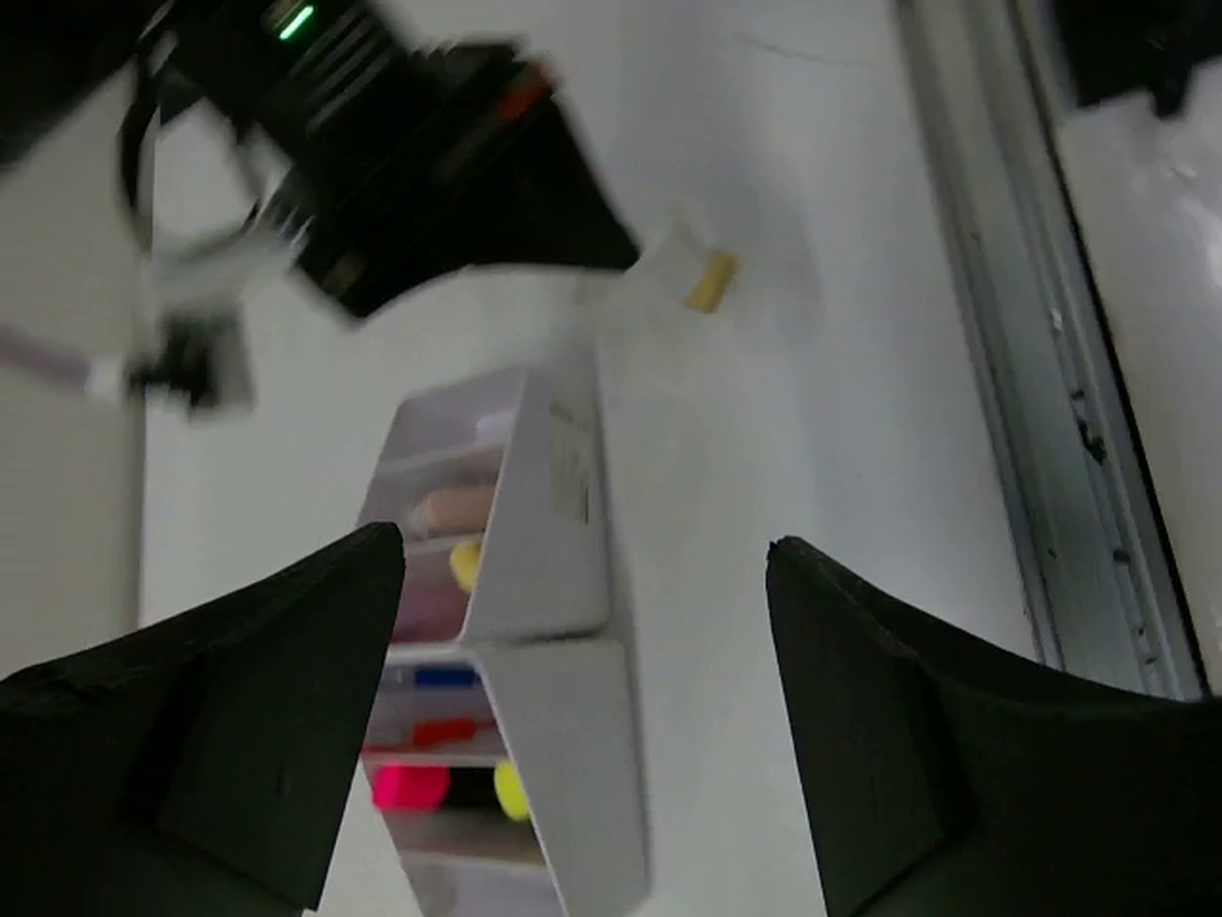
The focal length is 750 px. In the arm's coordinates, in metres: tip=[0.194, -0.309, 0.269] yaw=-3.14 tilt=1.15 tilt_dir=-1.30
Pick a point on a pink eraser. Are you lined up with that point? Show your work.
Pink eraser: at (405, 788)
Where the gripper would land if lowered vertically: (866, 589)
Gap right in the image: about -0.198 m
Gap up in the image: about -0.098 m
Image right, in the arm's axes = (cos(yaw), sin(yaw)) = (cos(-3.14), sin(-3.14)) = (-1.000, -0.002)
Image up, in the arm's axes = (-sin(yaw), cos(yaw)) = (0.002, -1.000)
Move = gap right * image right + gap up * image up = -0.198 * (-1.000, -0.002) + (-0.098) * (0.002, -1.000) = (0.198, 0.098) m
Target = tip + move = (0.194, -0.309) + (0.198, 0.098) = (0.392, -0.211) m
Length of the move = sqrt(0.198^2 + 0.098^2) = 0.221 m
Lined up (within 0.02 m)? 0.221 >= 0.02, so no
